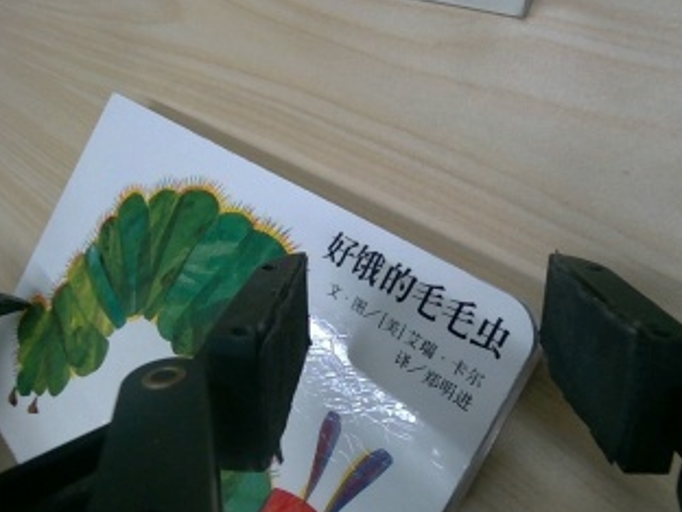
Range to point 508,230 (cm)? Approx. 12.7 cm
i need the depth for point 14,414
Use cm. Approx. 21.0 cm
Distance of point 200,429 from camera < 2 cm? Nope
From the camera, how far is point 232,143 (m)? Approx. 0.182 m
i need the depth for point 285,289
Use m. Approx. 0.091 m
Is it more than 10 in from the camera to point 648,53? Nope
